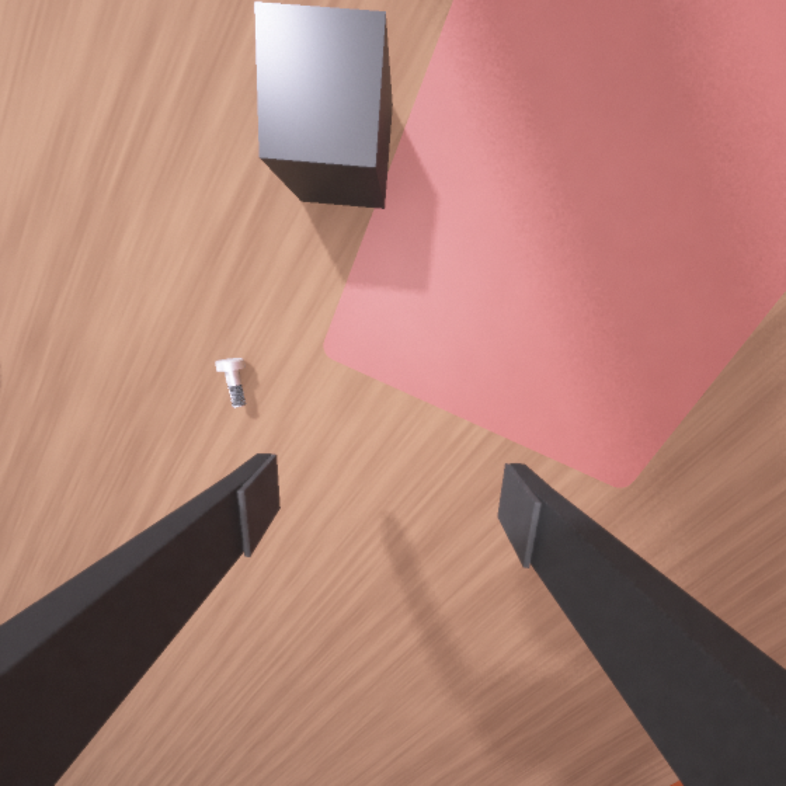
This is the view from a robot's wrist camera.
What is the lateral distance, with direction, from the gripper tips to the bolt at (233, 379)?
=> 9 centimeters to the left, more or less.
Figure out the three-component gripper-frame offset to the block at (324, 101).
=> Shift 2 centimeters to the left, 14 centimeters up and 3 centimeters forward.
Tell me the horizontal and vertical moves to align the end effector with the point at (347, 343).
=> 3 centimeters to the left and 5 centimeters up, then it's aligned.
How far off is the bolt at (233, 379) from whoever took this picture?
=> The depth is 17 centimeters.
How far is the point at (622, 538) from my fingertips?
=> That's about 19 centimeters.
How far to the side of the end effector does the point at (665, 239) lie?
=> Estimate: 14 centimeters to the right.
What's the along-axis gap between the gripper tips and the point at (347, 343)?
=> About 8 centimeters, forward only.
